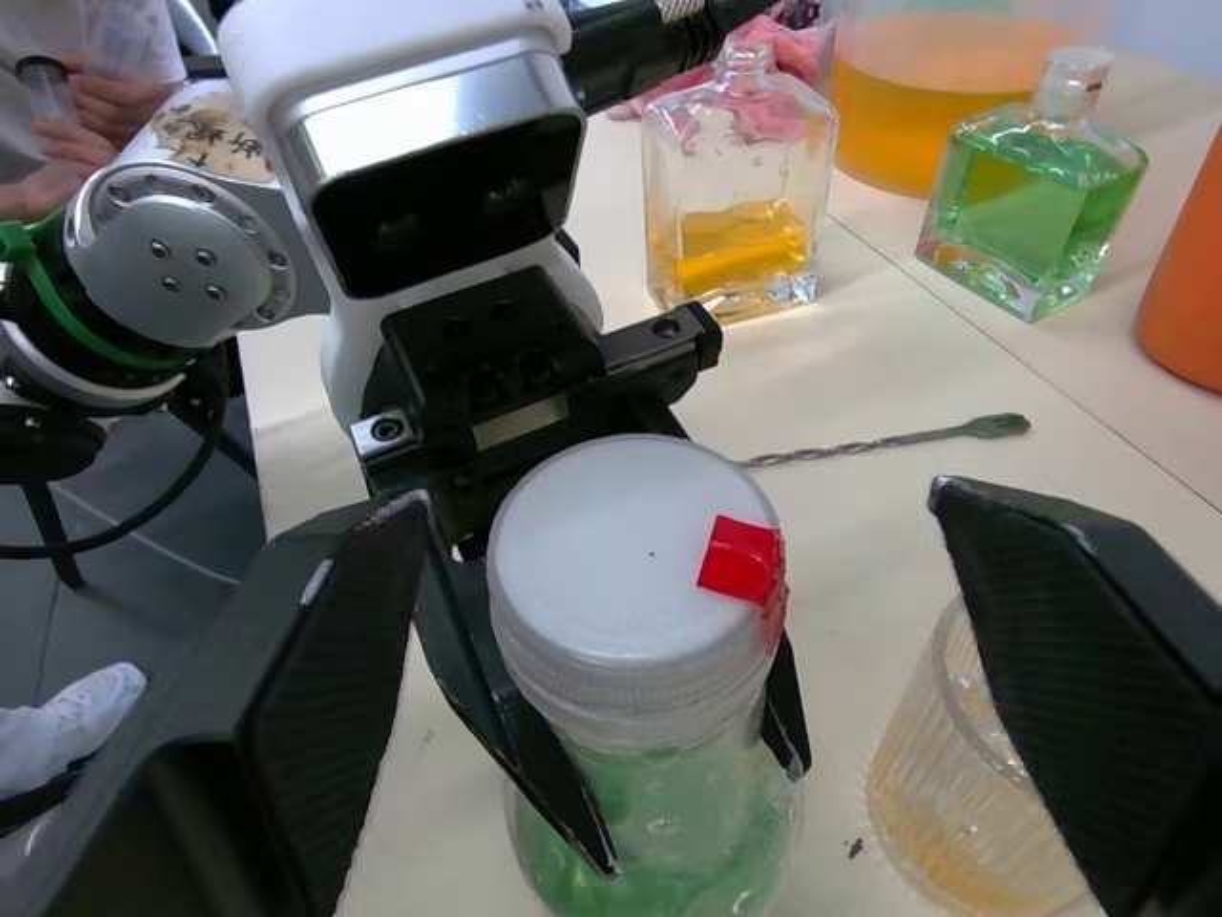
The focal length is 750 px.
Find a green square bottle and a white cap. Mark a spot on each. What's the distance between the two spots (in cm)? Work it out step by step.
Green square bottle: at (1037, 186), depth ~ 37.9 cm
White cap: at (634, 658), depth ~ 9.2 cm
Difference across the image ~ 27.2 cm
Depth difference = 37.9 - 9.2 = 28.7 cm
Straight-line distance = sqrt(difference across the image**2 + depth difference**2) = sqrt(27.2**2 + 28.7**2) = 39.5 cm
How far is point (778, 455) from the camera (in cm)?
35.5
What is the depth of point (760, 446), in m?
0.360
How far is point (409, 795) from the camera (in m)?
0.252
